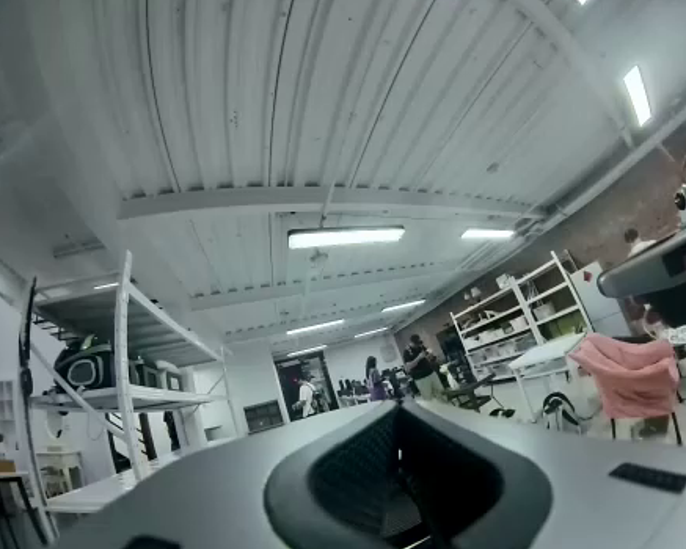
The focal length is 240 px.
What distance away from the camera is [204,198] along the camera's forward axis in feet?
5.857

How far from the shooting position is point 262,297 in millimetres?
3599

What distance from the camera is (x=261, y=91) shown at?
1.276m

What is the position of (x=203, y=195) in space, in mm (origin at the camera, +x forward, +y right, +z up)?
(1794, -1135, 632)

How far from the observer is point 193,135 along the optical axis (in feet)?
4.617

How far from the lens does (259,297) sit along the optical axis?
359.3 centimetres

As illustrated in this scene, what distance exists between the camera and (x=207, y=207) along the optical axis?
1.759 metres

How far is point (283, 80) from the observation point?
1.242 meters

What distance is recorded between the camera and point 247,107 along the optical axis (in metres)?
1.349

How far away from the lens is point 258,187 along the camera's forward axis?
1948 millimetres
